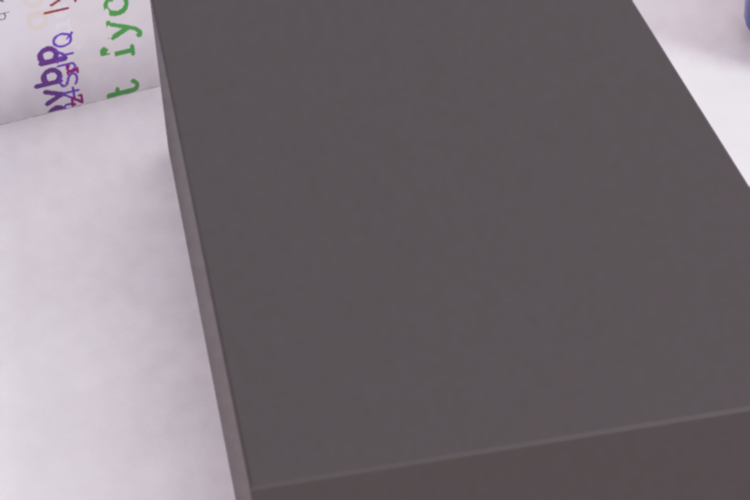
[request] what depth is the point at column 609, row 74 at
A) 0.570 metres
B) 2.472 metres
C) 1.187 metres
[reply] A
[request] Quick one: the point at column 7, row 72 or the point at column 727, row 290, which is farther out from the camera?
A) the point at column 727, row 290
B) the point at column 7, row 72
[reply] B
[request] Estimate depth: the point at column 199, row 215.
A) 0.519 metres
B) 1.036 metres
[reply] A
